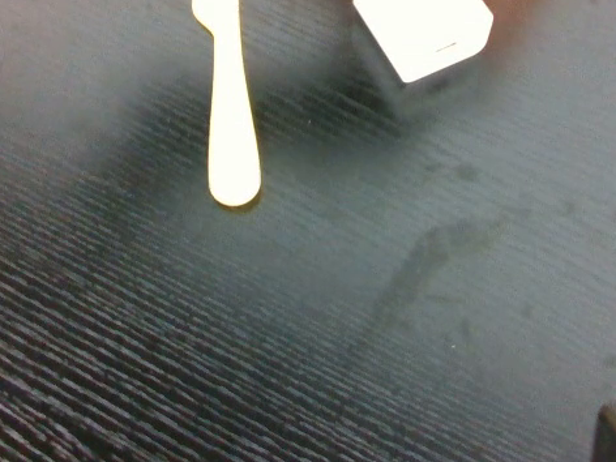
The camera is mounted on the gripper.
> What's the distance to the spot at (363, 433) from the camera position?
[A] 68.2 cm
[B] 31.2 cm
B
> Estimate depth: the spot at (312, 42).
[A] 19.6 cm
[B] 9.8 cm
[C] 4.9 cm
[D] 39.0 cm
D
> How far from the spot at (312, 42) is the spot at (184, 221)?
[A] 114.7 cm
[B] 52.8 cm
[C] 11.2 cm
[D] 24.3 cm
C
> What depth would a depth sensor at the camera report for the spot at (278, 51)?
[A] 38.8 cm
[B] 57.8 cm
A
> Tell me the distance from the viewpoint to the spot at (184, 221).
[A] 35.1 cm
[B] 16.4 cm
A
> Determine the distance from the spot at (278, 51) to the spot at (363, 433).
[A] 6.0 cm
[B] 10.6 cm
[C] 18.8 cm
C
